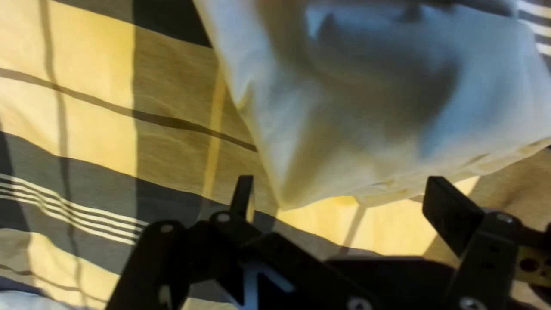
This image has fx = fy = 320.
Input: Checking: how far is point (334, 260) from point (47, 246)? [cm] Answer in JSON.
Output: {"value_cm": 46.9}
Input: Guess how far point (21, 246) is from the lens. [cm] Answer in JSON.
Output: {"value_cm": 43.7}
Input: What distance separates point (49, 69) from point (210, 118)? [cm] Answer in JSON.
Output: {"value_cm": 15.7}
Input: What depth does the camera see point (49, 69) at? [cm] Answer in JSON.
Output: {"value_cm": 29.1}
Input: By what amount is point (47, 246) deeper than point (210, 118)? [cm] Answer in JSON.
Output: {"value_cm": 14.0}
Input: Which one is less deep in the scene, point (334, 260) or point (479, 193)? Answer in JSON.
Output: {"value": "point (334, 260)"}
Input: What is the depth value of point (170, 227)? [cm] Answer in JSON.
Output: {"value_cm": 10.8}
